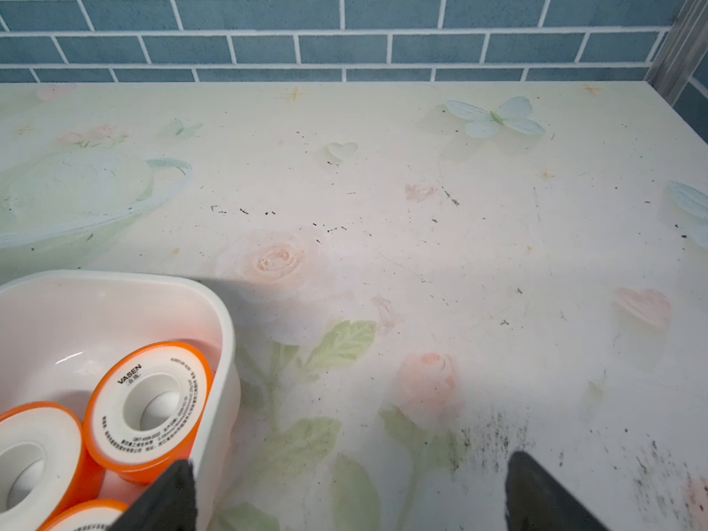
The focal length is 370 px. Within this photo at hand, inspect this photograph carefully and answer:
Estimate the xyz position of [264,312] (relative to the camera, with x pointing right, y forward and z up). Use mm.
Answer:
(-68, 281, -33)

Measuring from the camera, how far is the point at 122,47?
51.1 cm

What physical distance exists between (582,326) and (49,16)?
27.92 inches

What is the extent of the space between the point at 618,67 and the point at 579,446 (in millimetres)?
517

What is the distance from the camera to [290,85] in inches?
19.96

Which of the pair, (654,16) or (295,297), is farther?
(654,16)

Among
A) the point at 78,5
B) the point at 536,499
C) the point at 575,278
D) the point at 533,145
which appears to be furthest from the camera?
the point at 78,5

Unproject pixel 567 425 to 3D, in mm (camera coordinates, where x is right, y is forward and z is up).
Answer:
(129, 234, -90)

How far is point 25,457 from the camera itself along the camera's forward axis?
20.1 centimetres

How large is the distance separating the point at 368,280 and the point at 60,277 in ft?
0.683

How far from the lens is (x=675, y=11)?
18.74 inches

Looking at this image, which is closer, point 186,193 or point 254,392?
point 254,392

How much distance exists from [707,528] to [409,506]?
154mm

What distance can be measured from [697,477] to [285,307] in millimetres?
266

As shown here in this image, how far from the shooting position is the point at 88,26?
1.609 feet

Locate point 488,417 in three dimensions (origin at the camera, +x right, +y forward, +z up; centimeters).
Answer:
(8.3, 23.6, -8.7)

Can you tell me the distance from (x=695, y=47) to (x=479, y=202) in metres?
0.396

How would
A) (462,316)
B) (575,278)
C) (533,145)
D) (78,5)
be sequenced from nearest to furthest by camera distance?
(462,316)
(575,278)
(533,145)
(78,5)

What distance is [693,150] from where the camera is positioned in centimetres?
41.3

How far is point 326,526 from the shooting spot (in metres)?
0.200

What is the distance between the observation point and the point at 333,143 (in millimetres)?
421

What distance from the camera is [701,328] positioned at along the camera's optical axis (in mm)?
277

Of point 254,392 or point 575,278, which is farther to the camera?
point 575,278
